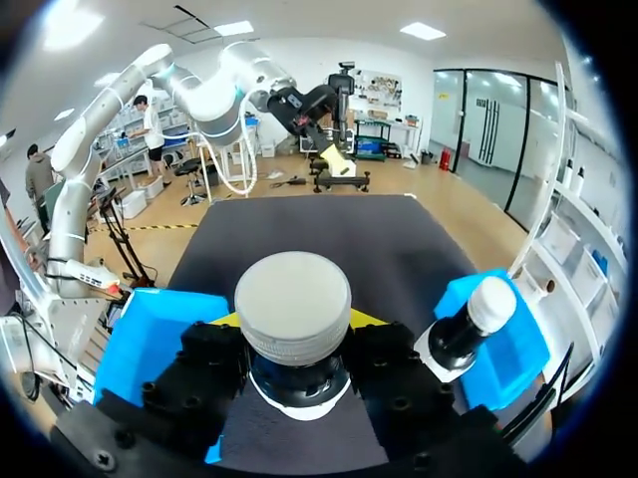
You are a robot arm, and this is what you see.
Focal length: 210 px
the spot at pixel <166, 146> distance from lens: 3.16 m
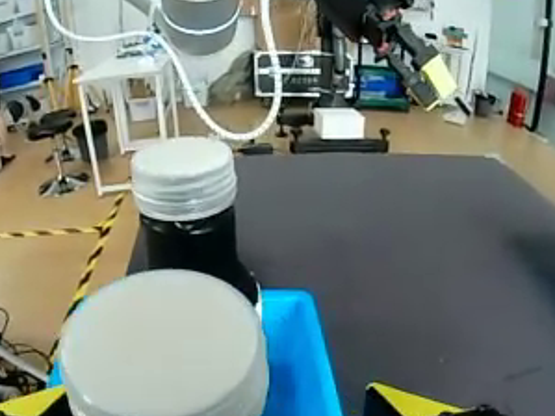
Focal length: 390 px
the spot at pixel <266, 104> distance from lens: 3.88 m
